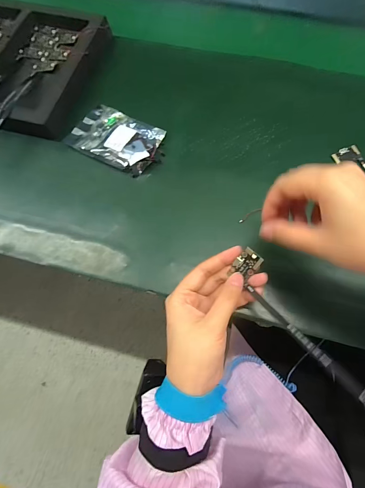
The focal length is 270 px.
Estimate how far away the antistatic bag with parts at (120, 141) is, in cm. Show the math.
Opposite edges: (78, 123), (159, 159)
Physical span ≈ 12.4 cm
Span in the image = √((159 - 78)² + (159 - 123)²) = 89 px
Depth = focal length × physical span / span in the image = 270 × 12.4 / 89 = 37.6 cm
